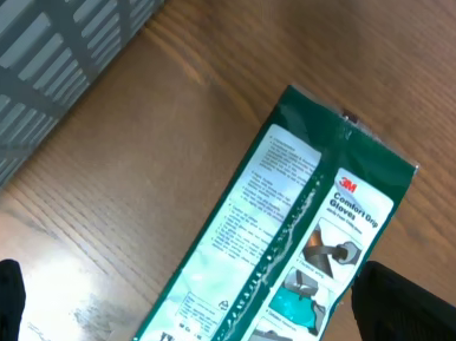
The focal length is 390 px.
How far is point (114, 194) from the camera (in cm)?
33.2
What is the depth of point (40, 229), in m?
0.326
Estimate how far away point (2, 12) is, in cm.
12.5
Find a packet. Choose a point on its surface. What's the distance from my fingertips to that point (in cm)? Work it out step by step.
Where the fingertips would meet: pixel (182, 283), depth ≈ 9.5 cm
Packet: pixel (307, 204), depth ≈ 32.8 cm
Ahead = object depth − fingertip depth = 32.8 − 9.5 = 23.3 cm
Right of the fingertips ≈ 10.5 cm
Down from the fingertips ≈ 1.5 cm
Straight-line distance = √(ahead² + right² + down²) = √(23.3² + 10.5² + 1.5²) = 25.6 cm
